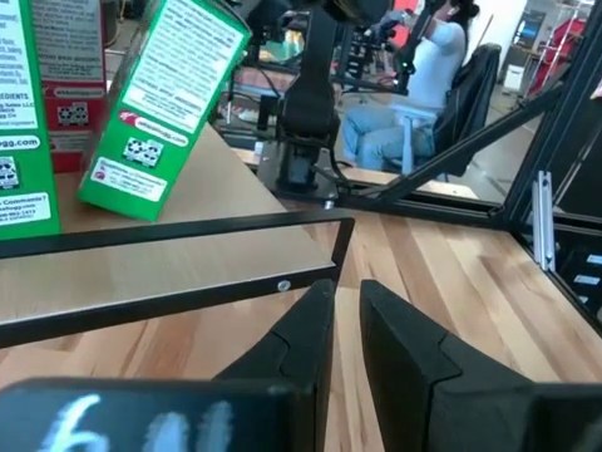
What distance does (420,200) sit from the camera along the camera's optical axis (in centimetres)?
67.5

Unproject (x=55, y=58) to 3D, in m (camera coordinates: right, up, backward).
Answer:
(-0.135, 0.092, -0.226)

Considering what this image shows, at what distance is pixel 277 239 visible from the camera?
0.25 m

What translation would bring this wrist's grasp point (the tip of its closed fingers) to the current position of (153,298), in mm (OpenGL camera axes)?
(-80, -12, -75)

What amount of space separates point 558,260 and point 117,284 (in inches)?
28.06

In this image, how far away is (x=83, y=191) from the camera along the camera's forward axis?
0.21 meters

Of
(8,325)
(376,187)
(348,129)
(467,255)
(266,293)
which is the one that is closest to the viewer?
(8,325)

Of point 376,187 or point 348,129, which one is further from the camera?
point 348,129

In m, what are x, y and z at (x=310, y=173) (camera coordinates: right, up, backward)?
(0.015, 0.078, -0.615)

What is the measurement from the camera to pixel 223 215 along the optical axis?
257 mm

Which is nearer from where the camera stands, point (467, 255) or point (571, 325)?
point (571, 325)

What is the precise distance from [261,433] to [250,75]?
170.5 cm

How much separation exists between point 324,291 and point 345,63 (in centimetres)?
178.2

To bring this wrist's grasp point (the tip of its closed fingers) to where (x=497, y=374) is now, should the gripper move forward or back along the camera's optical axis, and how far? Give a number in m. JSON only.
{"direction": "back", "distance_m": 0.050}

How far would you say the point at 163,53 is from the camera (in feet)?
0.61

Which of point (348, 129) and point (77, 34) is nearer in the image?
point (77, 34)

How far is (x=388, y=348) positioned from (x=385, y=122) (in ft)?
7.03

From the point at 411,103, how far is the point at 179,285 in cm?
189.2

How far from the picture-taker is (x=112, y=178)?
21.1cm

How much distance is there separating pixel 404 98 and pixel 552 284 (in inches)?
59.98

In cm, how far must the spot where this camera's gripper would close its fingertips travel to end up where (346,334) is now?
29.9

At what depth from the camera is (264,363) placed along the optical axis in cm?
6.2

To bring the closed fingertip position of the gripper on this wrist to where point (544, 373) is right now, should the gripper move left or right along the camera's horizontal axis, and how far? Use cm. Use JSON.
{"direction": "right", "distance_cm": 22.6}

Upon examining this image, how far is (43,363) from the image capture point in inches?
12.35

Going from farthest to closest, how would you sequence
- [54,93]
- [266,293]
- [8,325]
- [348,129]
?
[348,129]
[54,93]
[266,293]
[8,325]

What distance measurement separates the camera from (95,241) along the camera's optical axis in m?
0.16

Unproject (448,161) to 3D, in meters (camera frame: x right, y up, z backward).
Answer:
(0.220, 0.096, -0.599)
